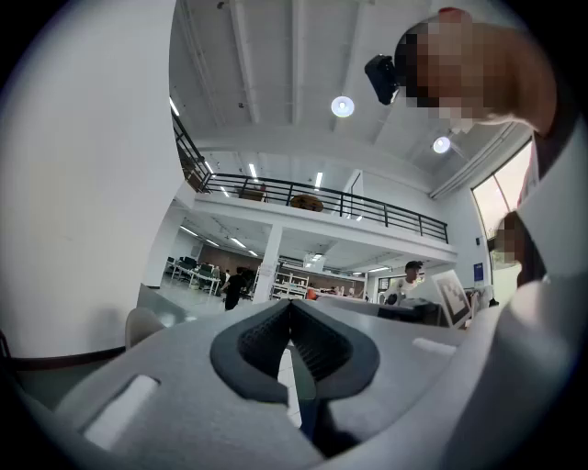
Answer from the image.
Q1. So how far away from us is pixel <382, 208> in this picture in centimetres? No need to be exact.
A1. about 363 cm

Q2. In terms of depth, which comes first from the camera: pixel <304, 106> or pixel <329, 129>?
A2. pixel <304, 106>

Q3. how far away is pixel <165, 238> from the camera in this shot
Report lengths in centimetres. No need to be exact.
A3. about 364 cm

Q4. Quick check: how far is pixel <401, 192> from pixel <165, 238> in centimetres? No need to be exact.
A4. about 812 cm

Q5. Distance from camera to pixel <401, 192>: does it exceed 700 cm?
A5. no

Q6. depth from camera for pixel <330, 120>
Report lengths in centimetres. No need to be exact.
A6. about 398 cm

Q7. Need depth of pixel <364, 209> from the camera. Report lengths in centimetres. No need to be exact.
A7. about 362 cm

Q8. Any idea how far pixel <382, 208> is from pixel <364, 209> in centimetres? No need to be exact.
A8. about 64 cm

